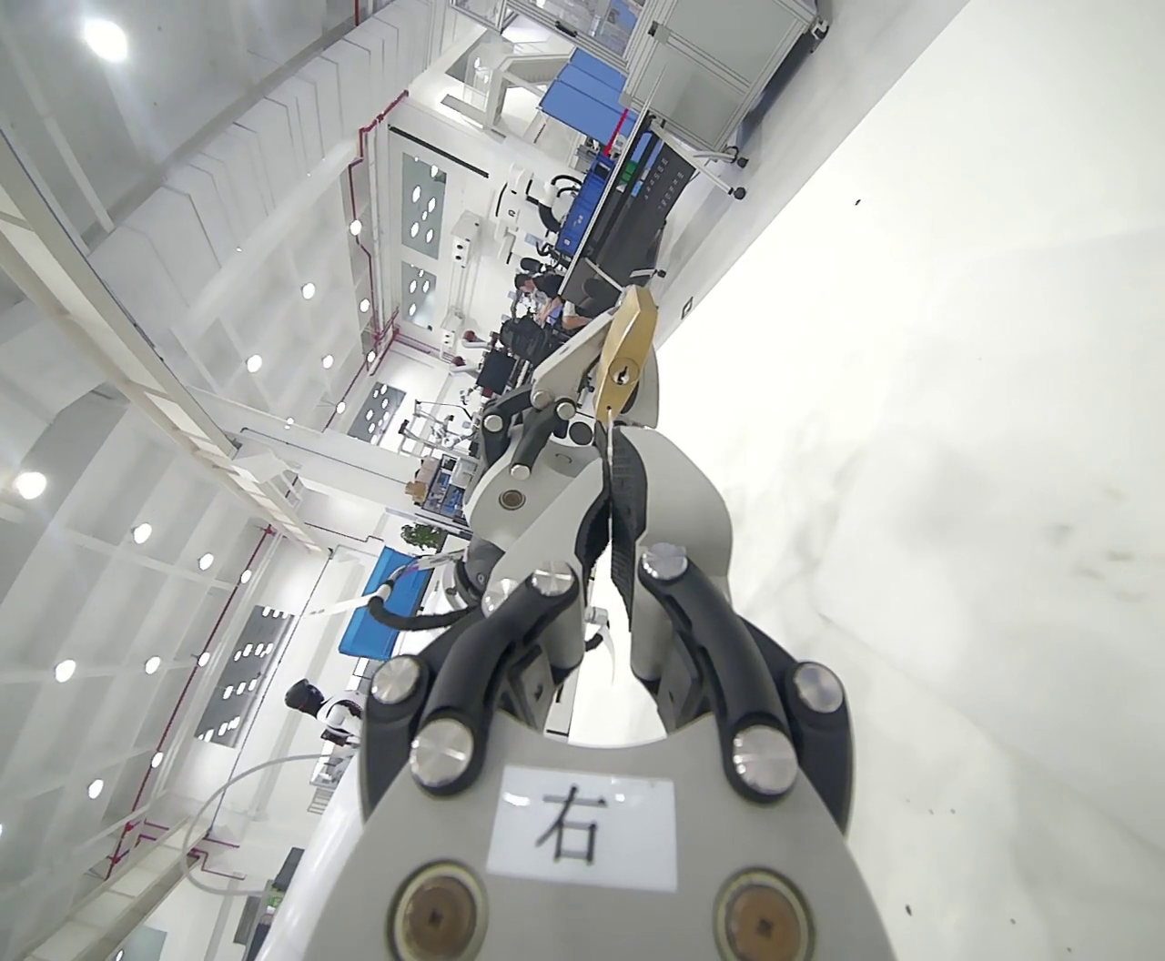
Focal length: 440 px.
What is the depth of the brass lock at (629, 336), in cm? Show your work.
Actual size ≈ 5.3 cm
Edges: (600, 422), (647, 288)
Size in pixels = sqrt((647 - 600)^2 + (422 - 288)^2) = 142 px
Distance from the camera = focal length * actual size / size in pixels = 440 * 5.3 / 142 = 16.4 cm
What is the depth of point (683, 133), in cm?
260.4
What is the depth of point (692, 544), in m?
0.095
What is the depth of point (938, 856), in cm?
14.4
